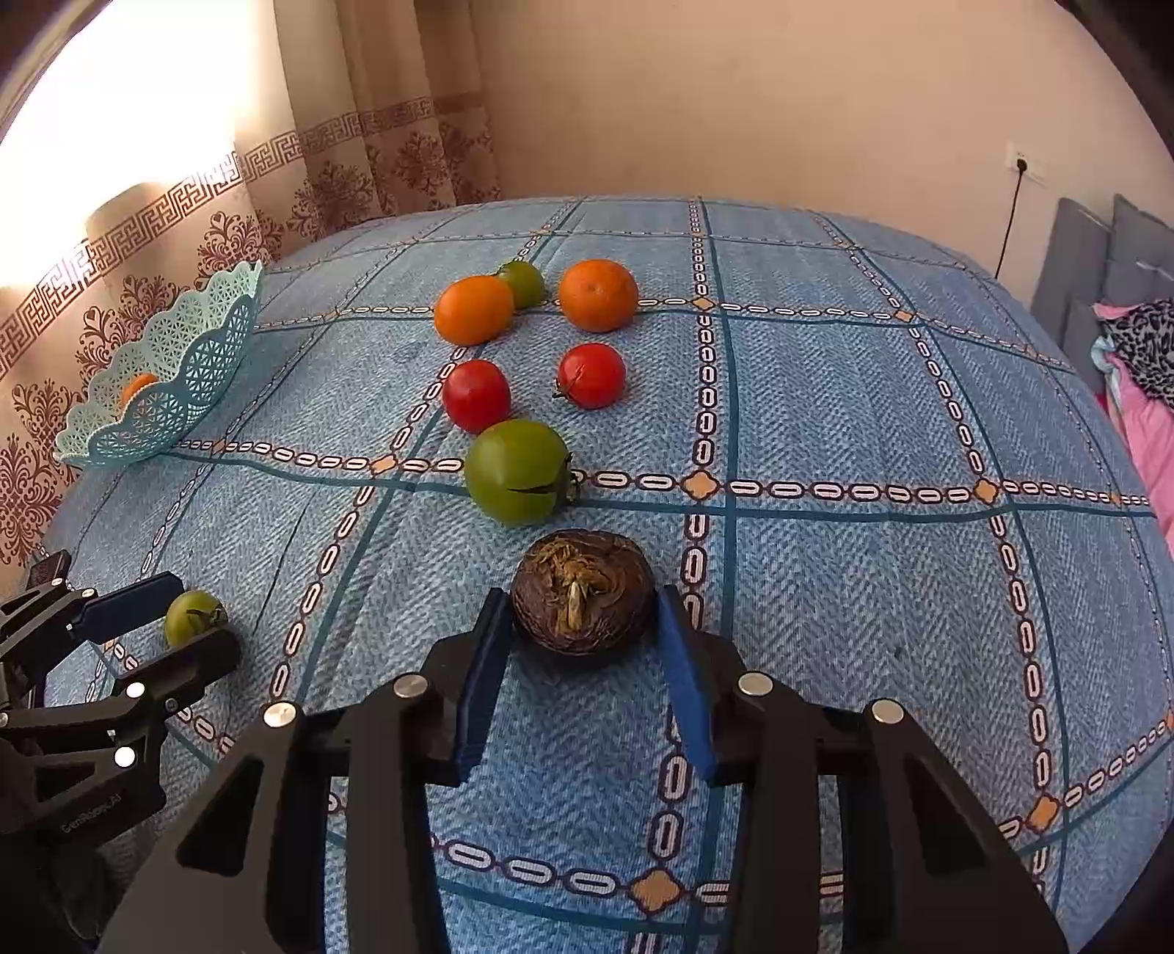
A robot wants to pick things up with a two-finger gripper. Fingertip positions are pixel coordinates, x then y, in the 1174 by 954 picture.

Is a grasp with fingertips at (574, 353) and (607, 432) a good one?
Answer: Yes

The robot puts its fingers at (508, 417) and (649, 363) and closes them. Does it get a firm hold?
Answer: No

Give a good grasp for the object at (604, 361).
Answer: [[543, 389], [640, 379]]

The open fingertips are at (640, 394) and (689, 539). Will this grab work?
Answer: No

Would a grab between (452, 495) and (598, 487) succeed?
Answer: Yes

